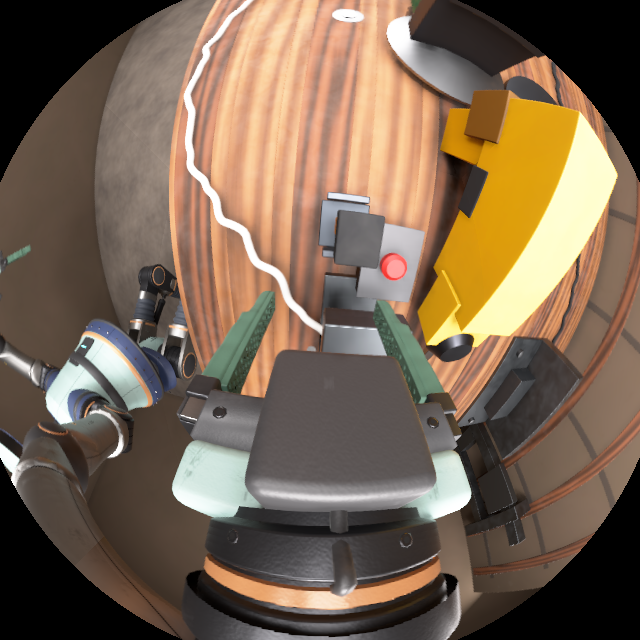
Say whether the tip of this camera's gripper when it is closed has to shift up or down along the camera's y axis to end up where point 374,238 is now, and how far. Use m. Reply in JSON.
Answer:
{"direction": "up", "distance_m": 0.051}

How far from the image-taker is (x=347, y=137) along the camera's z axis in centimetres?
24.5

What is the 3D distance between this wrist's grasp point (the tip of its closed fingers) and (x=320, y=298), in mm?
227

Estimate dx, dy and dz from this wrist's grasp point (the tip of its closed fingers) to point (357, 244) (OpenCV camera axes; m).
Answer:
(0.025, -0.046, -0.015)

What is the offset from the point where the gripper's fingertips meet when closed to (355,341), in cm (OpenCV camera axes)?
(3.4, 3.6, 5.6)

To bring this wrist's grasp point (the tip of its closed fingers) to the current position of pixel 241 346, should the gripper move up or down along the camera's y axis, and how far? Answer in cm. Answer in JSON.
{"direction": "down", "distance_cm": 2.6}

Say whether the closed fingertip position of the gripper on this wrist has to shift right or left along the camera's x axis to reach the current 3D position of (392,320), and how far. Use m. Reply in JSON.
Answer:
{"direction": "right", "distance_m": 0.044}

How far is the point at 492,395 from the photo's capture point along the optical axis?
0.545 metres

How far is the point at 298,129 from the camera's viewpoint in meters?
0.240

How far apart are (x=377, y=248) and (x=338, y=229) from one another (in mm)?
34

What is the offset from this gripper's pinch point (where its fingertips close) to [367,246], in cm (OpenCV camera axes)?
(3.3, -4.5, -1.4)

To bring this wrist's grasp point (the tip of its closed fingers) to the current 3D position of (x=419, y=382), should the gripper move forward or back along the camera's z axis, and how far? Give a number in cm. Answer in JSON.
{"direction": "back", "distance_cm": 8.2}

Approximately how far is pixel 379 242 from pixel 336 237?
0.111 feet

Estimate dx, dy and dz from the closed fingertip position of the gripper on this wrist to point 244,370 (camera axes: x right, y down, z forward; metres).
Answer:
(-0.042, 0.038, -0.069)

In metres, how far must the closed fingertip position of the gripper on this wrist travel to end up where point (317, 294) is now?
0.225

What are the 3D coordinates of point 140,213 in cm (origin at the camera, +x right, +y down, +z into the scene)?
(-121.2, -71.9, 91.5)

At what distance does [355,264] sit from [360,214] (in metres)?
0.040

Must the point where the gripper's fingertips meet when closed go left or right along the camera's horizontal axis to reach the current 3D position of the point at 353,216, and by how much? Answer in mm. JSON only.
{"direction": "right", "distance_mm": 21}

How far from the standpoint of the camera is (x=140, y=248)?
1.042 m

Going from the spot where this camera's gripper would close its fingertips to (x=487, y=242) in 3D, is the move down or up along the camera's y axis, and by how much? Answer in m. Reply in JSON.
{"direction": "up", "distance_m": 0.075}
